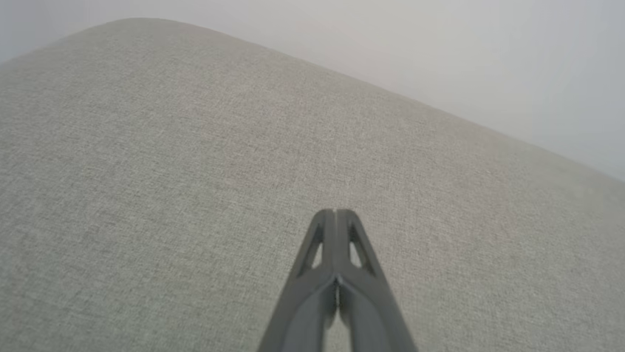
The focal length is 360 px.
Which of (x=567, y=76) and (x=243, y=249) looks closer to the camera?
(x=243, y=249)

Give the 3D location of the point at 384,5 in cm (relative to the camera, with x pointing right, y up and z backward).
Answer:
(11.6, 27.6, -57.3)

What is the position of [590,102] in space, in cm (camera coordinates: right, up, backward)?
(50.1, 13.2, -61.2)

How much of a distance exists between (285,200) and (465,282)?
0.413 ft

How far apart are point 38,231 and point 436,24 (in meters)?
0.58

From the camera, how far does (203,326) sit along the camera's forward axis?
18.3cm

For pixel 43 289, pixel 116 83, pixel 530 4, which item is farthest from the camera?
pixel 530 4

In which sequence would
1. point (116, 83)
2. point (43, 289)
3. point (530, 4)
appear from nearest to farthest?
point (43, 289)
point (116, 83)
point (530, 4)

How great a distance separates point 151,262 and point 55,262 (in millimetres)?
43

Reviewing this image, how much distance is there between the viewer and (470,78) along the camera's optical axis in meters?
0.62

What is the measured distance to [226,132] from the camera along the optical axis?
0.28 m

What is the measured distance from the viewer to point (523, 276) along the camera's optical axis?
235 millimetres

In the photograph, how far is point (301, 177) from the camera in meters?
0.26

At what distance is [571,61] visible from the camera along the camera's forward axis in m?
0.57

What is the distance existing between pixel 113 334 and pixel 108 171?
0.10 meters

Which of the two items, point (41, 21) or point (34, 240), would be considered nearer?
point (34, 240)

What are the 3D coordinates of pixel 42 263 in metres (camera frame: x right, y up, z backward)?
(-0.130, -0.042, -0.185)

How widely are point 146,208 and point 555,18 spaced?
0.64 meters

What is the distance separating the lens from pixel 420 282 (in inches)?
8.69

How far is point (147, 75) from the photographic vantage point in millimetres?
329

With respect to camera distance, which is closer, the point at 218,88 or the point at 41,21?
the point at 218,88

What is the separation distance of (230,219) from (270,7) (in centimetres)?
48.9

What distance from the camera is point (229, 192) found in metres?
0.24
